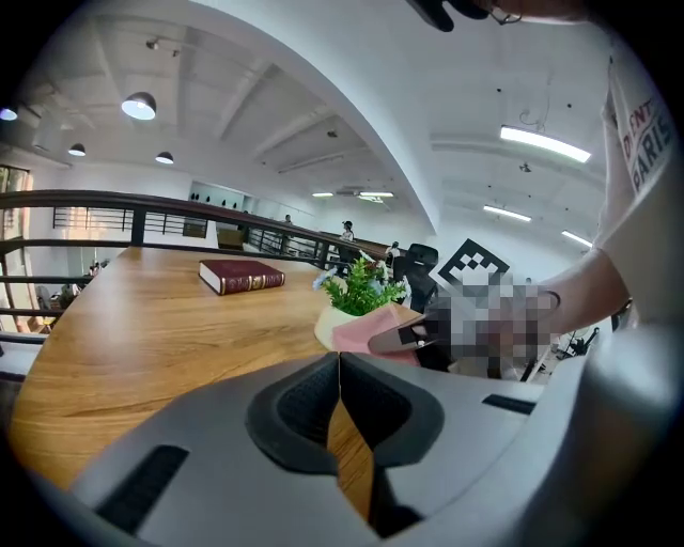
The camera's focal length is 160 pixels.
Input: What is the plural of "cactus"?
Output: Cacti or cactuses.
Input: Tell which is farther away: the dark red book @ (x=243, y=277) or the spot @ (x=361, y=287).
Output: That's the dark red book.
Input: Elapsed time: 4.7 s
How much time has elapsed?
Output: The elapsed time is 4.7 s.
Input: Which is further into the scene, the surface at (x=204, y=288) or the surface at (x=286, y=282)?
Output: The more distant is the surface at (x=286, y=282).
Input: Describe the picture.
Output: A gripper's view shows a wooden table with a hardcover book and a potted plant, a person reaching in from the right with a pink item, and a bright, high-ceilinged room with railings and lamps behind.
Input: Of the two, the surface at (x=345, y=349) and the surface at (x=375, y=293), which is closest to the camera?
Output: The surface at (x=345, y=349) is closest.
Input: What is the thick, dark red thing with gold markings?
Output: It is a hardcover book.
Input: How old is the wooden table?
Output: Can't tell from the photo.
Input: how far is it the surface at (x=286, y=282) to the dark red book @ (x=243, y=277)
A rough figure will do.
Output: Best guess: 20 cm.
